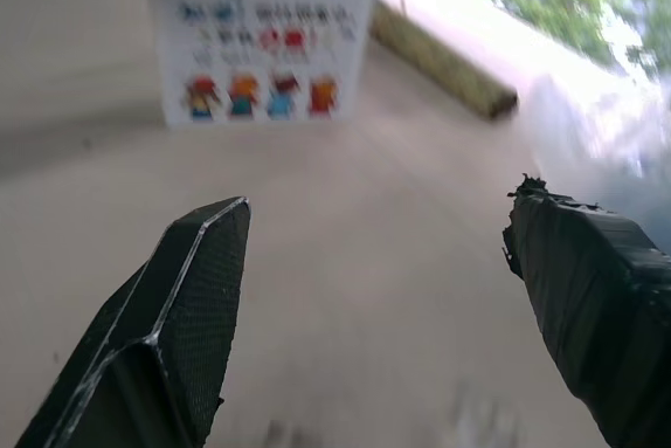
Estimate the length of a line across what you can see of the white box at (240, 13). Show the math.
Real span ≈ 16.8 cm
Opposite edges: (153, 17), (371, 9)
Apparent span = √((371 − 153)² + (17 − 9)²) = 218 px
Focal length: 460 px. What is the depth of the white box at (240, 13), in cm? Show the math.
Depth = focal length × real span / apparent span = 460 × 16.8 / 218 = 35.4 cm
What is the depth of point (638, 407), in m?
0.064
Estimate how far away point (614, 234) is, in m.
0.073
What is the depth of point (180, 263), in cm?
7.1
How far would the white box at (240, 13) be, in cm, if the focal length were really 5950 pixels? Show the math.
Depth = focal length × real span / apparent span = 5950 × 16.8 / 218 = 458.5 cm
